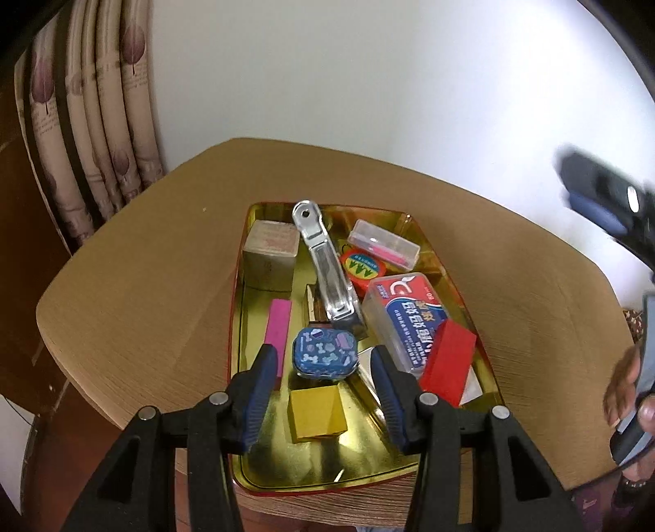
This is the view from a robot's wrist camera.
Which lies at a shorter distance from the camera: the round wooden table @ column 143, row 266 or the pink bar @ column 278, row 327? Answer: pink bar
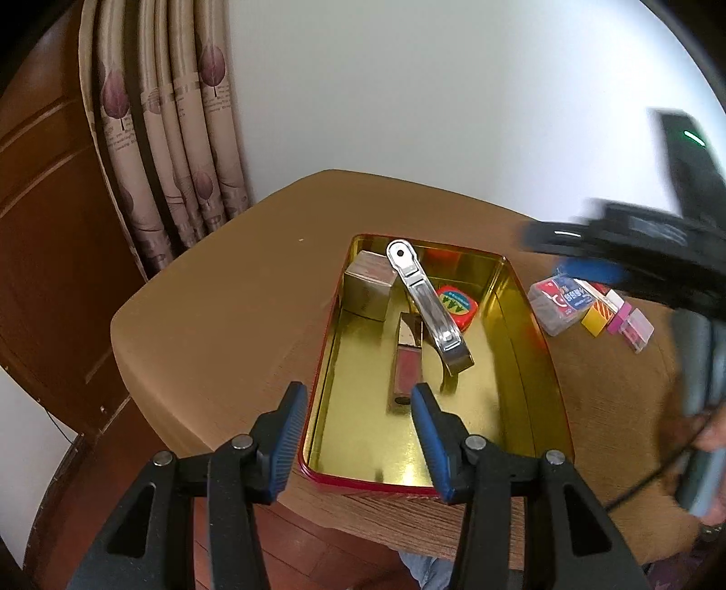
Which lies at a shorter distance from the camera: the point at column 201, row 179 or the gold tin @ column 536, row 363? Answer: gold tin @ column 536, row 363
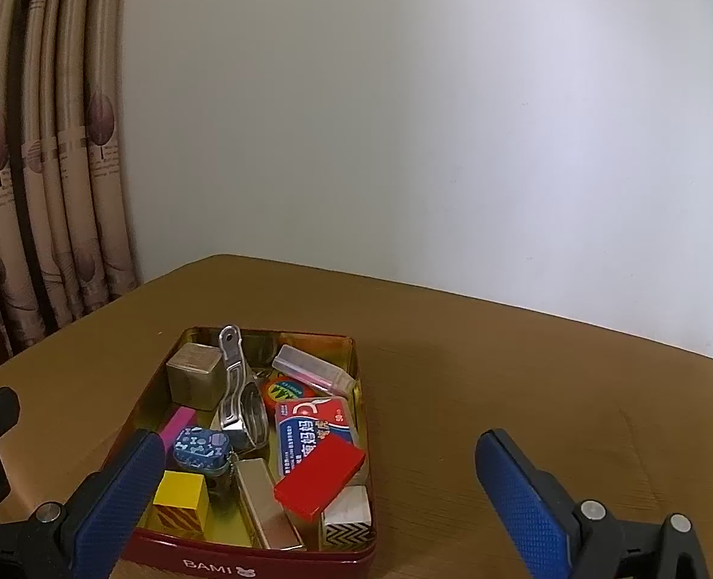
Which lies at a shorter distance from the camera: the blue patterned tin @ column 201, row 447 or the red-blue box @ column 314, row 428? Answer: blue patterned tin
